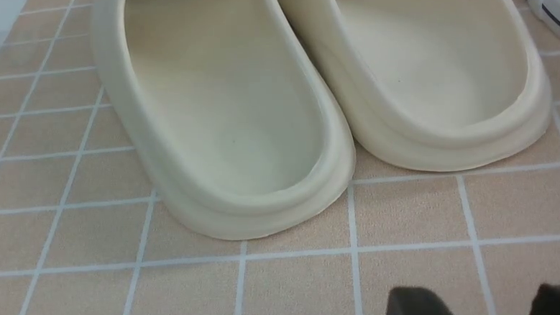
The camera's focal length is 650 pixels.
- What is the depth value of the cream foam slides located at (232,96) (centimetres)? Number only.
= 37.5
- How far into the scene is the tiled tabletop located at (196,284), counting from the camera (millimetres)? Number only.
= 300
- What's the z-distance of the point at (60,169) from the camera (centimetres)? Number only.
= 37.8
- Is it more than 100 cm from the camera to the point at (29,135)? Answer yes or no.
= No
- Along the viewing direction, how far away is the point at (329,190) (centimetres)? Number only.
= 31.6
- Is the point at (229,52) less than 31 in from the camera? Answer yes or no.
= Yes
